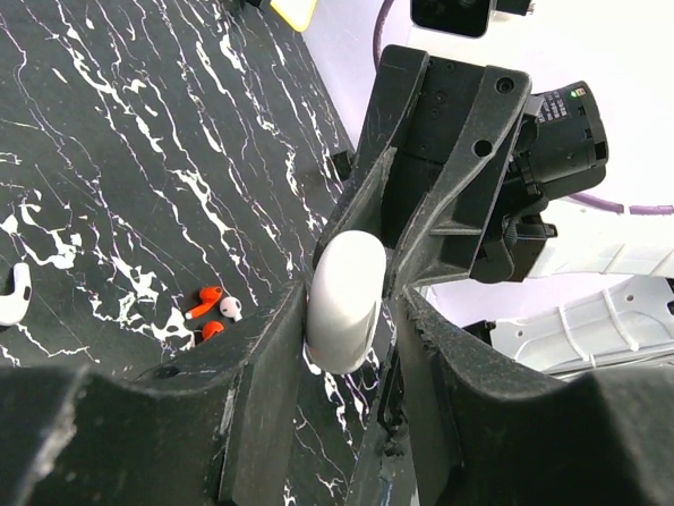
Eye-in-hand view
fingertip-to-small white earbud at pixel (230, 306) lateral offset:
Left: 9.4 centimetres
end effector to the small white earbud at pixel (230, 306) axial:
9.7 centimetres
